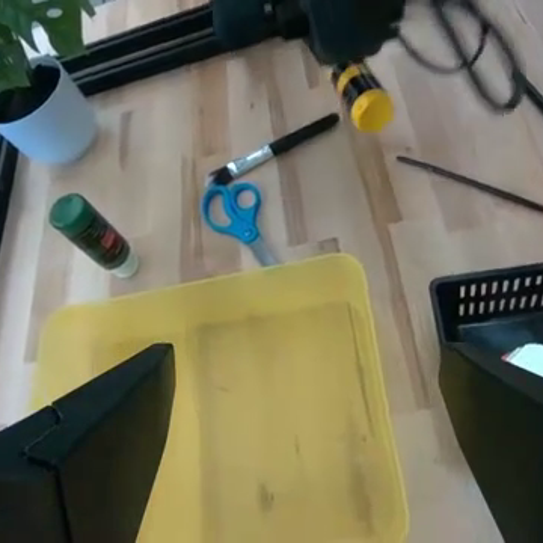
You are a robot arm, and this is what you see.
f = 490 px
Q: If the frame stays fixed, which way must the picture move to put the yellow cap at <364, 110> in the centre, left or right?
A: left
Q: If the gripper pushed the yellow cap at <364, 110> sideways away from itself, which way would the yellow cap at <364, 110> slide, right or left, from the camera's view?
A: right
